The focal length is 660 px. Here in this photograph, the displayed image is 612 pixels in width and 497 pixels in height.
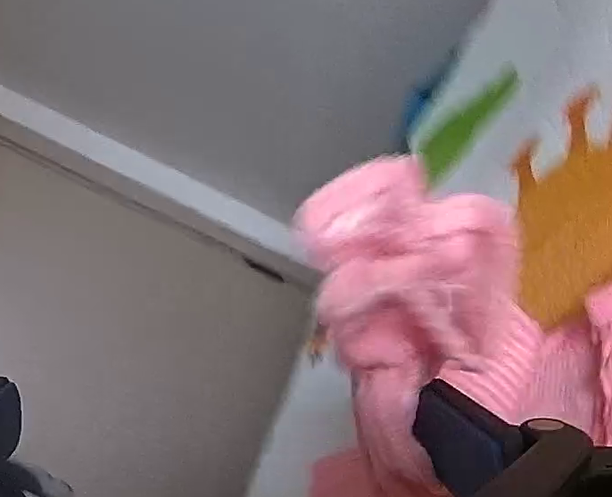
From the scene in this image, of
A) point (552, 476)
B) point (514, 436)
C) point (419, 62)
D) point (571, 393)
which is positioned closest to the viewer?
point (552, 476)

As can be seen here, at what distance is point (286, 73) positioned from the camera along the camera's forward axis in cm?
106.5

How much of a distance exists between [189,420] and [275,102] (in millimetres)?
723

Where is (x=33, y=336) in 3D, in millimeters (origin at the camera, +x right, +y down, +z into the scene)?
(-580, 193, 1335)

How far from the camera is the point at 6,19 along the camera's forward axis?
1.09 metres

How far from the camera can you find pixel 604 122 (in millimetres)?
262

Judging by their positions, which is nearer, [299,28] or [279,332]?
[299,28]

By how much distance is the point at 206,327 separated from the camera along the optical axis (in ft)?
4.82

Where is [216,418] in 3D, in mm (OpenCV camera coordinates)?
(-194, 380, 1438)

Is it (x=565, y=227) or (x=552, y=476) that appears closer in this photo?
(x=552, y=476)

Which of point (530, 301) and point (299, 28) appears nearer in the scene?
point (530, 301)

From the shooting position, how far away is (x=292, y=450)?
15.95 inches

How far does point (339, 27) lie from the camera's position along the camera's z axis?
955mm

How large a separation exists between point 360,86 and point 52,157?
732 millimetres

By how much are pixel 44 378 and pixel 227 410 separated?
41.2cm

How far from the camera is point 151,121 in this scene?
126.9 cm

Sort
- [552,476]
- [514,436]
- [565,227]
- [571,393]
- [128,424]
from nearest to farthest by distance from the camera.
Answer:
[552,476], [514,436], [571,393], [565,227], [128,424]

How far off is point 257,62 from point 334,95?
138 mm

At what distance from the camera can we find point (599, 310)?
0.20 meters

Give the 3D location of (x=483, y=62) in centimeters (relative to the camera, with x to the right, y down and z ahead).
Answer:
(16.9, -17.2, 59.1)

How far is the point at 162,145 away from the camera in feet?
4.38

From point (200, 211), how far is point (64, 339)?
1.343 ft

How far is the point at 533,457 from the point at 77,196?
1.44 m
